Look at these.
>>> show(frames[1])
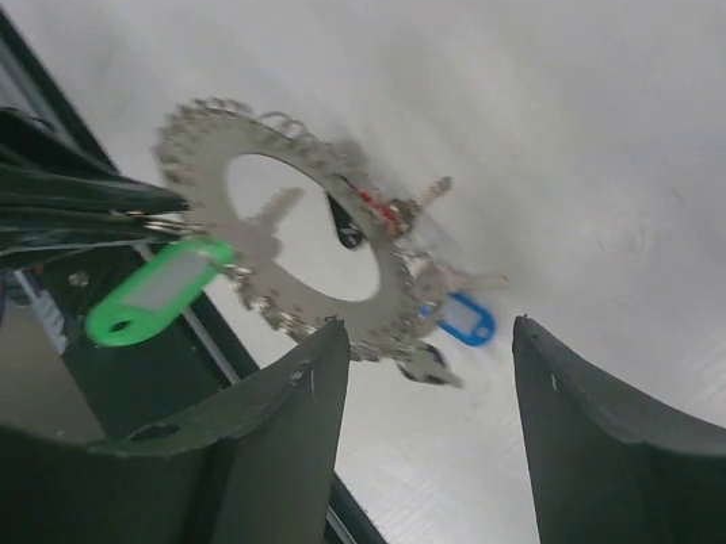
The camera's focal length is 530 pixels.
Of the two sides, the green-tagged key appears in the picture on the left.
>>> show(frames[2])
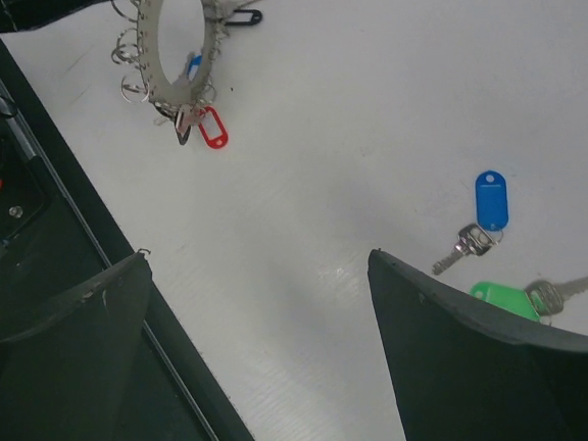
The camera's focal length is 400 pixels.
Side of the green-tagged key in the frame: right.
